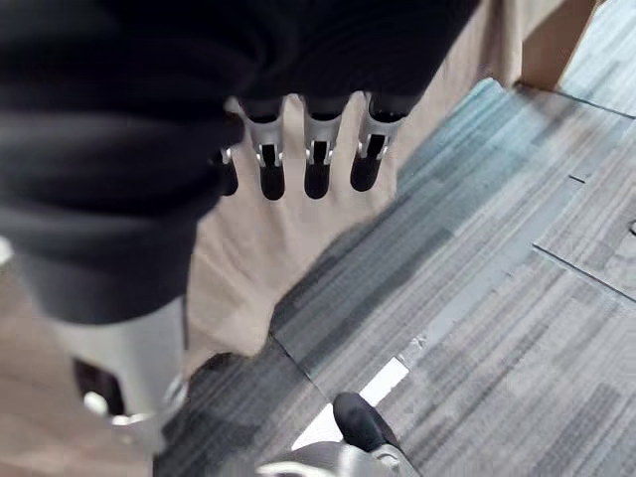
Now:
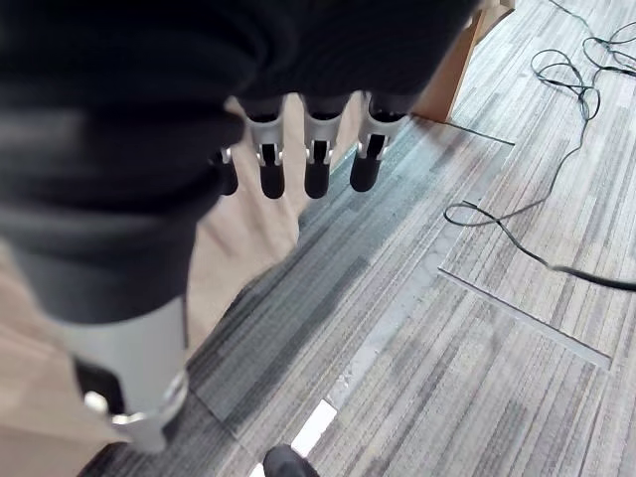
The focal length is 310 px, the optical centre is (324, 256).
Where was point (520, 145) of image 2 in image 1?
moved
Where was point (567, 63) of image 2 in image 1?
out of view
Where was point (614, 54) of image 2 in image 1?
out of view
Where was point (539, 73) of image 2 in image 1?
out of view
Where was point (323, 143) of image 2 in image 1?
on the gripper
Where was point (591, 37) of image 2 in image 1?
out of view
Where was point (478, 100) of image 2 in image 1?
on the gripper
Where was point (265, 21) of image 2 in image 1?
on the gripper
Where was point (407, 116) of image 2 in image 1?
on the gripper
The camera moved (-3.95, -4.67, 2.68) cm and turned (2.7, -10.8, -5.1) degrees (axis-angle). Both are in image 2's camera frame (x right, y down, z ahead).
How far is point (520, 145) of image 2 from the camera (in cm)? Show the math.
Match in image 1: it moved, so can't triangulate
Depth by eye ≈ 4.9 cm
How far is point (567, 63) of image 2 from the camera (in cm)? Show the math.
Match in image 1: out of view, so can't triangulate
Depth by eye ≈ 4.2 cm
